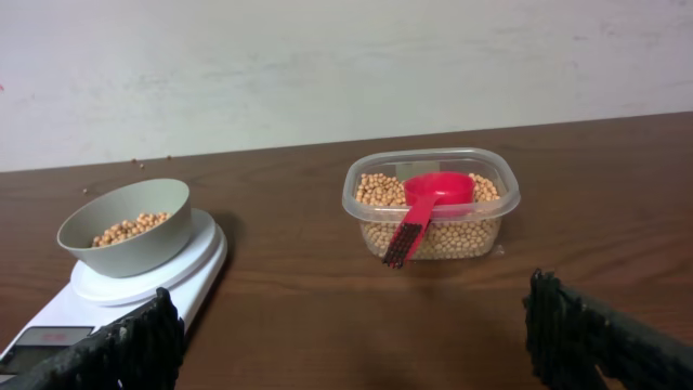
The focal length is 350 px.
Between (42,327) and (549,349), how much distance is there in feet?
1.30

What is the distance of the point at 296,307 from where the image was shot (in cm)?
31.9

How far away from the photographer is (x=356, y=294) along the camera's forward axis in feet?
1.05

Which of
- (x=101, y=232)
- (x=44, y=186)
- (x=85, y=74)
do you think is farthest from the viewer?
(x=44, y=186)

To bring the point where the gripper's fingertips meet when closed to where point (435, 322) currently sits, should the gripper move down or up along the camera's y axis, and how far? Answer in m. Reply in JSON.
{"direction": "down", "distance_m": 0.070}

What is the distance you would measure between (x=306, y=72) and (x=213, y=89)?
0.537 ft

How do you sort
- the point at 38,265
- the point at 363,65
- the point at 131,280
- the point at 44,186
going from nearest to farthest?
the point at 131,280
the point at 38,265
the point at 363,65
the point at 44,186

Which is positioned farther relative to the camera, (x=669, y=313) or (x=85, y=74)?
(x=85, y=74)

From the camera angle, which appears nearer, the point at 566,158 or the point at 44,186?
the point at 566,158

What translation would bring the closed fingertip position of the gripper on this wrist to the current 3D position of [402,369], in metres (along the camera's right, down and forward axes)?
(0.043, 0.094, 0.160)

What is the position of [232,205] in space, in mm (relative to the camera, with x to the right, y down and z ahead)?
(-154, 17, 488)

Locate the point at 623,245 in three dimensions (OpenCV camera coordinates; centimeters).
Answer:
(26.4, 4.9, 32.8)

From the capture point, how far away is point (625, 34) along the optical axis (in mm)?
499

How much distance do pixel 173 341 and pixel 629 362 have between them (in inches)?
4.09

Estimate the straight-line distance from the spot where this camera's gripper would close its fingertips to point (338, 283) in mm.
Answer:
247

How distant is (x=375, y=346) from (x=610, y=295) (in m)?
0.20

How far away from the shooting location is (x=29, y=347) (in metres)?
0.29

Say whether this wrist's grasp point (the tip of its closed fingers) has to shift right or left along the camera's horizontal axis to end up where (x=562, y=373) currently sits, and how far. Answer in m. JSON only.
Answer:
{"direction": "right", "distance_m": 0.048}

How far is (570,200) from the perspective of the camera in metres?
0.40

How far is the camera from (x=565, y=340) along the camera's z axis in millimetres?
73

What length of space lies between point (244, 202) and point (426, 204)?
11.07 inches

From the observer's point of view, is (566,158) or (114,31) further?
(114,31)

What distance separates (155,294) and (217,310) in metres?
0.06

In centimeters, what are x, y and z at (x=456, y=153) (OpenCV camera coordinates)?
(12.2, -4.3, 37.8)

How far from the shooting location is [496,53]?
0.53m

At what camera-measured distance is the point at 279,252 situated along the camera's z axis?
38.6 cm

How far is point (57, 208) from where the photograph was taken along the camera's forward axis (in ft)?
1.81
